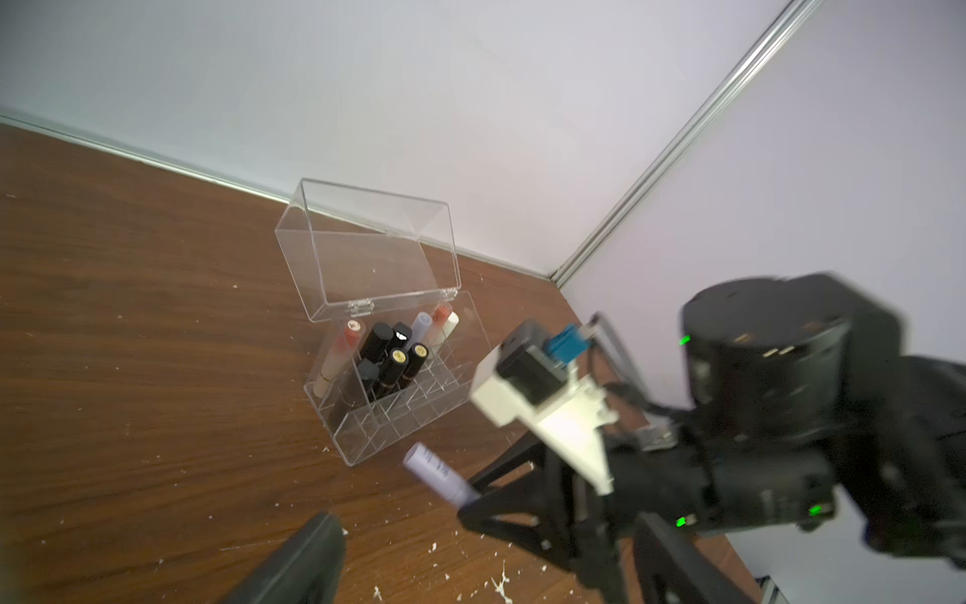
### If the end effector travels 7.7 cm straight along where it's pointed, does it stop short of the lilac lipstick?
yes

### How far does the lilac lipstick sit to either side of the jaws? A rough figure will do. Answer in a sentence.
It's 3 cm to the left.

